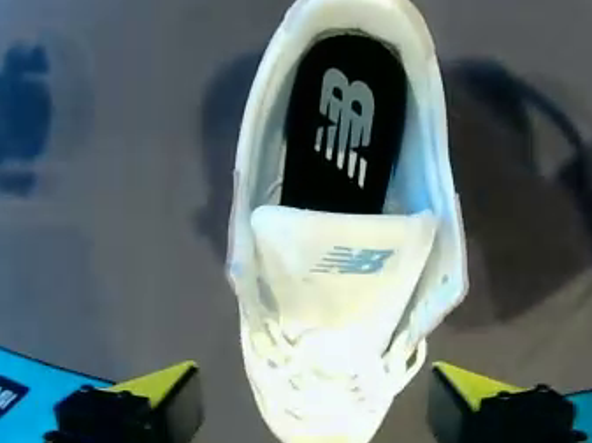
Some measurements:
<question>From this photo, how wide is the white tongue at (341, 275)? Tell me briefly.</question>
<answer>Around 60 mm across.</answer>
